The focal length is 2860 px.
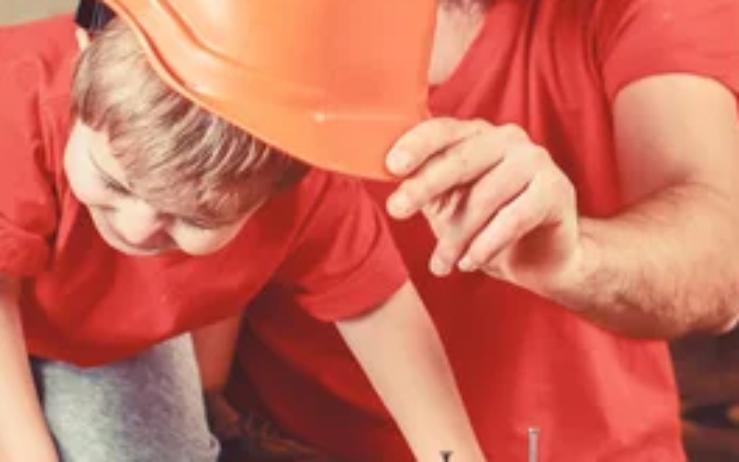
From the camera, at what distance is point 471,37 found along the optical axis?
314 cm

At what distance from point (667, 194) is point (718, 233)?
0.07 metres

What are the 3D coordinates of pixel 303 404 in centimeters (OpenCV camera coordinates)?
(-8, 20, 330)

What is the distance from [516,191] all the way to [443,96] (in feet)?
2.70

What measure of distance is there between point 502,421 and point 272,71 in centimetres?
109

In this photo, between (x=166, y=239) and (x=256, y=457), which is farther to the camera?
(x=256, y=457)

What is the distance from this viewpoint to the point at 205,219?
2.30m

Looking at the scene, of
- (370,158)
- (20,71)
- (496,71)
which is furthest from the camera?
(496,71)

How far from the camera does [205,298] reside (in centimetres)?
276

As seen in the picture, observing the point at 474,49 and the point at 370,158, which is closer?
the point at 370,158

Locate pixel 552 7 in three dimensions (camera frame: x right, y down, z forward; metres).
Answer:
(0.20, -0.24, 3.13)

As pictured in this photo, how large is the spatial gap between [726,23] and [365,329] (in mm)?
609

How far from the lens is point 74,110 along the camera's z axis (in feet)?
7.78

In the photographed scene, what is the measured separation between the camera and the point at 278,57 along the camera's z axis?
216 centimetres

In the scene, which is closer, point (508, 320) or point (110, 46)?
point (110, 46)

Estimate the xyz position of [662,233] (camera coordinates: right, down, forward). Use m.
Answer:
(0.29, 0.00, 2.83)

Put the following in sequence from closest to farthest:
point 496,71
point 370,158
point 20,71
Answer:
point 370,158
point 20,71
point 496,71

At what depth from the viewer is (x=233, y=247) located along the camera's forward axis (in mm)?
2712

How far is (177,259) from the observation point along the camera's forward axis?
273 centimetres

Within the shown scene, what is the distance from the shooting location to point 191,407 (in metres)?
3.00

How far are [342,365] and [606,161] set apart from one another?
0.38m

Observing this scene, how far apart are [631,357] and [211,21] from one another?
1.19 m

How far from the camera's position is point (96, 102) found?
7.47 ft
